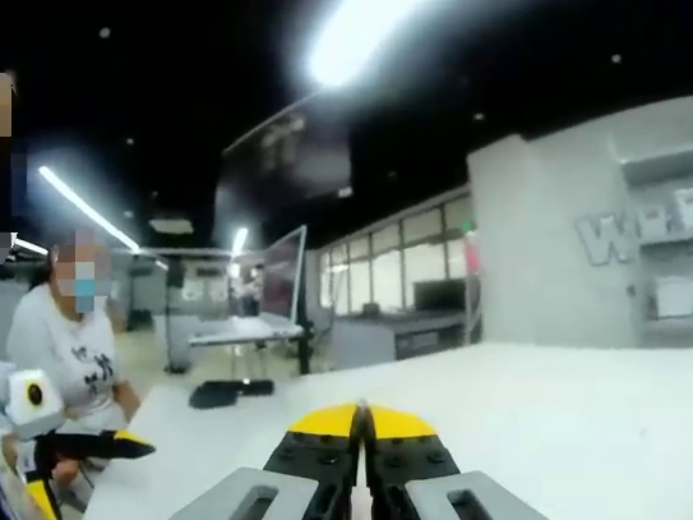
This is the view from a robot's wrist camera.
The real-world distance between the point at [309, 72] and the point at [298, 111] is approximately one hundred sixty-three centimetres.
Measured from the camera, the point at [537, 337] is one hundred ninety-one centimetres away.
The point at [368, 238] and the point at [529, 446] differ in depth, and the closer of them is the point at [529, 446].
Seen from the camera, the point at [493, 179] lies at a depth of two hundred forty-seven centimetres.
In this image, the depth of the point at [488, 248] is roughly two hundred forty-eight centimetres.
